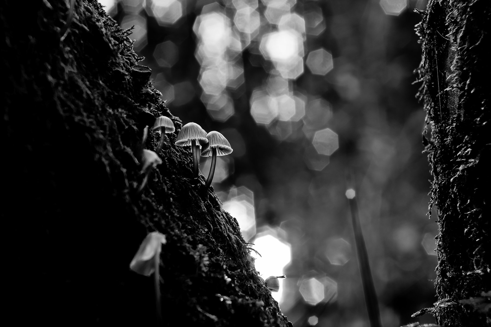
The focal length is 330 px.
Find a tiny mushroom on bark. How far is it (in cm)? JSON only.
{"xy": [215, 151], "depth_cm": 14.3}
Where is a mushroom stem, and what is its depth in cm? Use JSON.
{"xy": [211, 167], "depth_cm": 13.4}
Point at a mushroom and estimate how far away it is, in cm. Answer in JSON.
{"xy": [193, 141], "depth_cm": 13.0}
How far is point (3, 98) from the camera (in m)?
0.076
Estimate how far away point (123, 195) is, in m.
0.089
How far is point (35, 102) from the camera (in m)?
0.080
